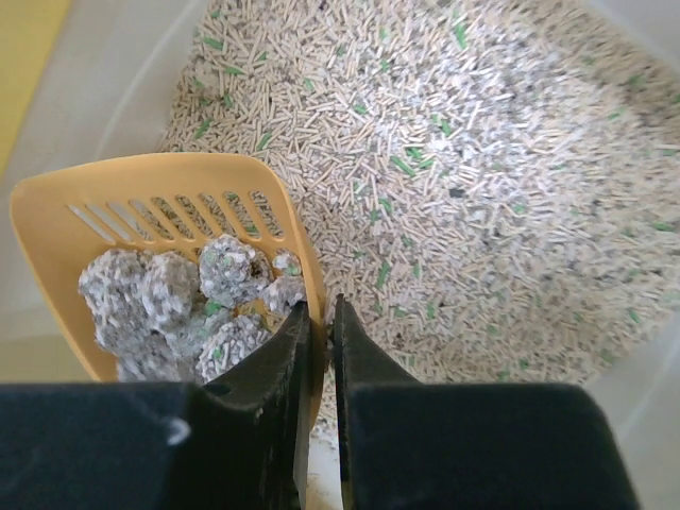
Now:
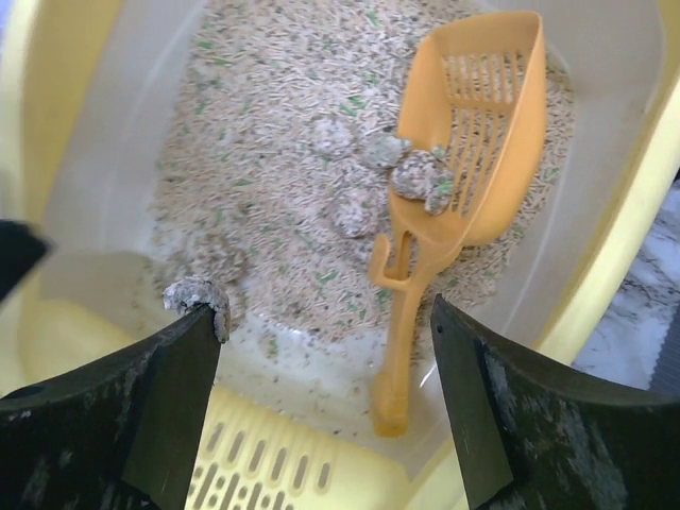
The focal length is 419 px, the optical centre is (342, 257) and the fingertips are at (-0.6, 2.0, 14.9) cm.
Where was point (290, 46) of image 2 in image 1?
[333, 62]
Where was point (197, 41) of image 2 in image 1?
[202, 36]
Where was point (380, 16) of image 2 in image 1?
[472, 33]
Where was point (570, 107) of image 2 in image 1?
out of view
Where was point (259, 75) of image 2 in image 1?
[285, 99]
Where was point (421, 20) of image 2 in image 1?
[531, 46]
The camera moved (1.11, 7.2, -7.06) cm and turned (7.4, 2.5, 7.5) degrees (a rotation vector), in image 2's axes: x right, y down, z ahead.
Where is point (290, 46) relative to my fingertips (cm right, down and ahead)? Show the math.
Match in image 1: (333, 62)
Lens distortion: small
Corrected for the turn = (333, 62) rotated by (-7.4, -2.5, -7.5) degrees = (295, 128)
Shift in y = 128 - 46 = 82 px
Pixels from centre = 128 - 257 = -129 px
Depth = (focal length · move down - pixels from centre · move ahead) / shift = (419 · 7.2 - (-129) · (-7.06)) / 82 = (3016.8 - 910.74) / 82 = 2106.06 / 82 = 25.7 cm
Right of the camera ≈ -3.2 cm
Down from the camera ≈ -13.1 cm
From the fingertips = (right, down, depth) - fingertips = (-3.2, -13.1, 25.7) - (-0.6, 2.0, 14.9) = (-2.6, -15.1, 10.8) cm
Is that point where the fingertips would close? no
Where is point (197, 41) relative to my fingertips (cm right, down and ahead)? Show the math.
Match in image 1: (202, 36)
Lens distortion: small
Corrected for the turn = (202, 36) rotated by (-7.4, -2.5, -7.5) degrees = (166, 118)
Shift in y = 118 - 41 = 77 px
Pixels from centre = 118 - 257 = -139 px
Depth = (focal length · move down - pixels from centre · move ahead) / shift = (419 · 7.2 - (-139) · (-7.06)) / 77 = (3016.8 - 981.34) / 77 = 2035.46 / 77 = 26.4 cm
Right of the camera ≈ -9.3 cm
Down from the camera ≈ -13.7 cm
From the fingertips = (right, down, depth) - fingertips = (-9.3, -13.7, 26.4) - (-0.6, 2.0, 14.9) = (-8.7, -15.7, 11.5) cm
Is that point where the fingertips would close? no
